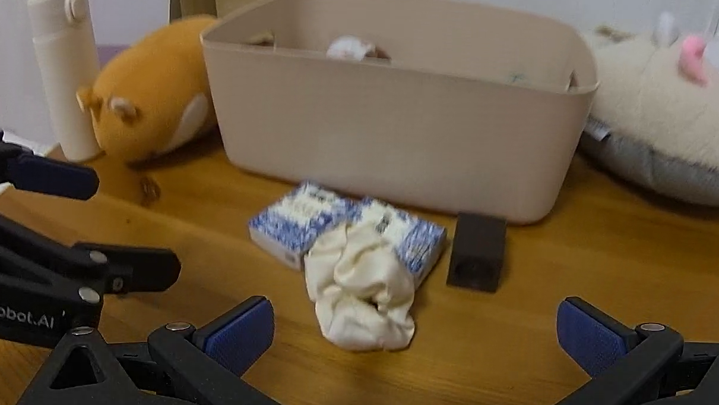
Camera distance of the black block at [481, 236]? No need to be exact. Write numbers in words.
Answer:
Two hundred seventy millimetres
For a 20 millimetres opening, is the black block at [481, 236] narrow enough?
Answer:
No
Figure out the length of the black block at [481, 236]. No need to be exact. Write numbers in words.
Answer:
Forty-eight millimetres
Does the cream satin scrunchie at [358, 284] measure less than 37 millimetres from side to side?
Answer:
No
Camera-to-container at [474, 112] range? No need to be exact. Write numbers in words.
Answer:
Two hundred sixty-one millimetres
